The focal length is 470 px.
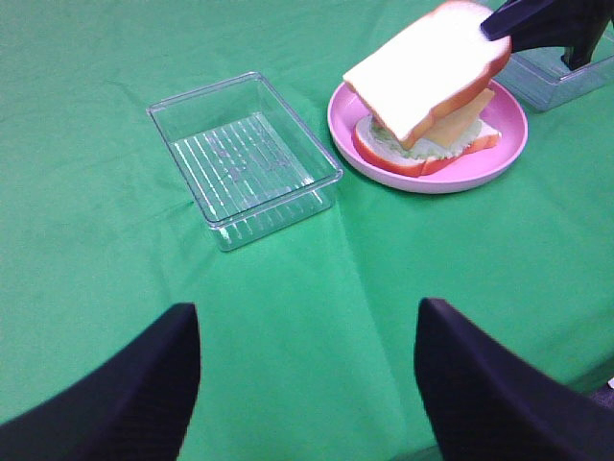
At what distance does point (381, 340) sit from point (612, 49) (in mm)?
491

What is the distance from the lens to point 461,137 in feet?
1.63

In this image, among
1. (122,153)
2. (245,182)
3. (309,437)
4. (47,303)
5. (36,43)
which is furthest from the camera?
(36,43)

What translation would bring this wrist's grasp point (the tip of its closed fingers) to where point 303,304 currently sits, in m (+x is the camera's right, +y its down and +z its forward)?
(-0.001, 0.049, 0.279)

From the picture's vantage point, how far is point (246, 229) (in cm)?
43.0

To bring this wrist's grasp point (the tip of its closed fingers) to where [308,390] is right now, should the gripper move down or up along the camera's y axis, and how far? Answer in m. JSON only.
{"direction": "down", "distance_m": 0.103}

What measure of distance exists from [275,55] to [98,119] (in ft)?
0.81

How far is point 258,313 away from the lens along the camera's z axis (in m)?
0.40

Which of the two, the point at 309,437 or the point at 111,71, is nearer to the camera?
the point at 309,437

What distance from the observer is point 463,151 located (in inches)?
19.55

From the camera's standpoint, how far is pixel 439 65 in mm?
406

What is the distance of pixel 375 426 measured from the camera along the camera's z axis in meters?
0.34

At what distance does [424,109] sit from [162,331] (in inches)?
13.68

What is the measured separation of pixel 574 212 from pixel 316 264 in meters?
0.26

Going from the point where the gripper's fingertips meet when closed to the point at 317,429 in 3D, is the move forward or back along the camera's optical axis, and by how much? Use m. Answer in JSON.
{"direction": "forward", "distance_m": 0.215}

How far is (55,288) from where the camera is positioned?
1.367 feet

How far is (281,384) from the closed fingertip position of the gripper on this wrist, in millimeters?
257

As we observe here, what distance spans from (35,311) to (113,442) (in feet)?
1.28

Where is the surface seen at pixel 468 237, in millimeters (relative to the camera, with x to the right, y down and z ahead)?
(152, 26, 442)

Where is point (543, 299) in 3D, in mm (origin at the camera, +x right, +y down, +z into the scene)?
(199, 75, 400)

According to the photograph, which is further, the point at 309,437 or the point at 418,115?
the point at 418,115

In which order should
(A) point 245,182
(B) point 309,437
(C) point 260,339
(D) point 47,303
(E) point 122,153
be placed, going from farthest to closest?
1. (E) point 122,153
2. (A) point 245,182
3. (D) point 47,303
4. (C) point 260,339
5. (B) point 309,437

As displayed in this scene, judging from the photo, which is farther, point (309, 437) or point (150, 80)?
point (150, 80)

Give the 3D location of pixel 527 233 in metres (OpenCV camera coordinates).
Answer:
(0.206, 0.023, 0.444)

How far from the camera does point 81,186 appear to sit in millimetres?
496

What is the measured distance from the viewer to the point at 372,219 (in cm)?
45.8

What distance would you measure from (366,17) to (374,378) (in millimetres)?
544
